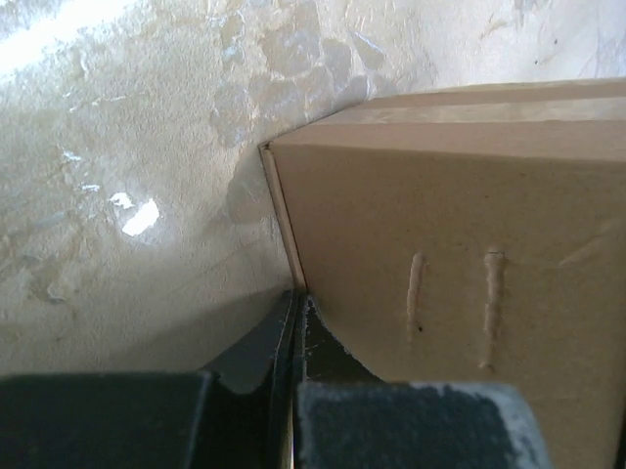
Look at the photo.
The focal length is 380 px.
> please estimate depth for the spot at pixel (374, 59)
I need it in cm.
16.0
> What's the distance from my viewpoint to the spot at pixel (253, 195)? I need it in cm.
13.3
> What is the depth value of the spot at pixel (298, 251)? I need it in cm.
14.2
